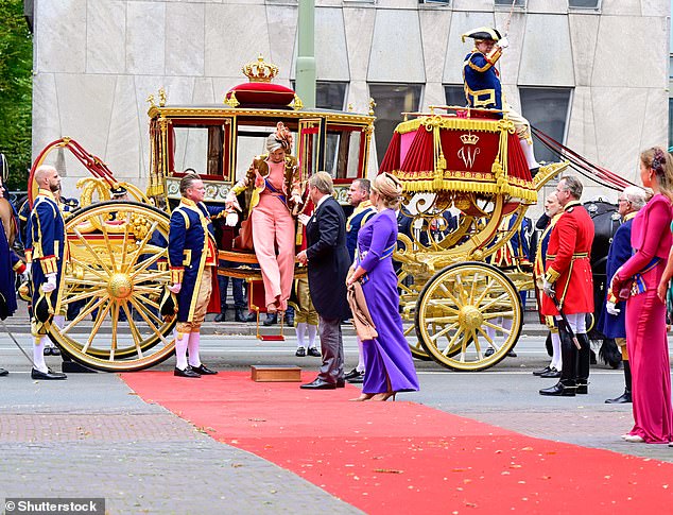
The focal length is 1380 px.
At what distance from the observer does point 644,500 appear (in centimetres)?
750

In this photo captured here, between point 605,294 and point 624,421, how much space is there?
15.3 ft

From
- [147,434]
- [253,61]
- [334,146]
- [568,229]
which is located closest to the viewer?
[147,434]

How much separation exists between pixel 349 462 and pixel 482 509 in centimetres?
161

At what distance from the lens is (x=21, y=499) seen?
695 cm

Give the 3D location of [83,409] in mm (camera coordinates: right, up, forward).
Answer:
(-2132, -1278, 11617)

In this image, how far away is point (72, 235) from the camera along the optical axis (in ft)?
49.9

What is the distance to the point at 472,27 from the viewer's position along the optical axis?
2936 cm

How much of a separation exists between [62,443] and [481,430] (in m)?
3.18

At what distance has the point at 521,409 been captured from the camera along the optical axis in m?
12.1

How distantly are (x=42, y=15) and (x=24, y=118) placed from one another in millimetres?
12340

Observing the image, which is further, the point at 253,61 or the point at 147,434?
the point at 253,61

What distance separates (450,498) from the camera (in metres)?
7.52

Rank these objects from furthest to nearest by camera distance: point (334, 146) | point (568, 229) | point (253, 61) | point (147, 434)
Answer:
point (253, 61) → point (334, 146) → point (568, 229) → point (147, 434)

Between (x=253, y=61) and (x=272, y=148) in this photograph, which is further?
(x=253, y=61)

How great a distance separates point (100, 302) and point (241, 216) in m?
1.82

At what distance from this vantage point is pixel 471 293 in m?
15.6

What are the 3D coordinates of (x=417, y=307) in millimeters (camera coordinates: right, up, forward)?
(899, -552, 15266)

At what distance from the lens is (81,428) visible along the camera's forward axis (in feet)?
33.4

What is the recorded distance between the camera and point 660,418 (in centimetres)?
998

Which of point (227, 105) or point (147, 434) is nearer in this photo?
point (147, 434)

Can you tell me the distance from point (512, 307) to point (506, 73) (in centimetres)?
1444

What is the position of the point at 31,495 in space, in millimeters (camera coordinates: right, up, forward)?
(-1571, -1224, 7102)
